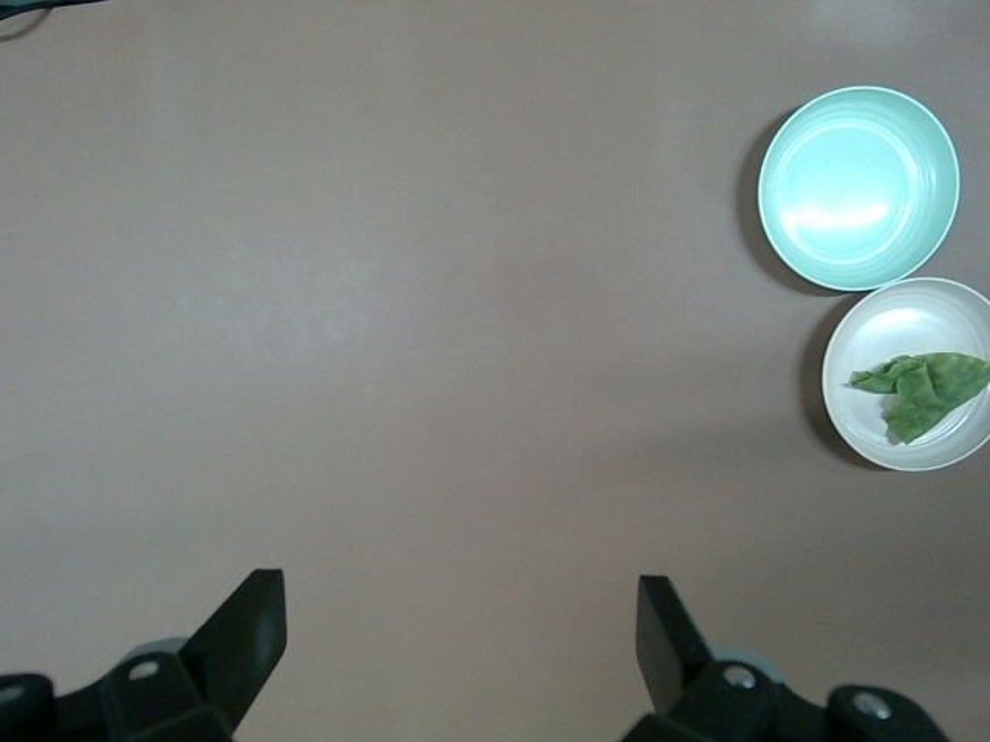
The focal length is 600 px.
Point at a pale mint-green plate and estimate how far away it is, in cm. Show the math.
Pixel: (860, 169)
Opposite edges: (858, 87), (858, 289)
Apparent size = 289 - 87 = 202 px
Actual size ≈ 20.0 cm
Depth = focal length · actual size / apparent size = 600 · 20.0 / 202 = 59.4 cm
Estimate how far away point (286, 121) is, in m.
0.613
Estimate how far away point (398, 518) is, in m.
0.647
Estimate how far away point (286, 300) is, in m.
0.629
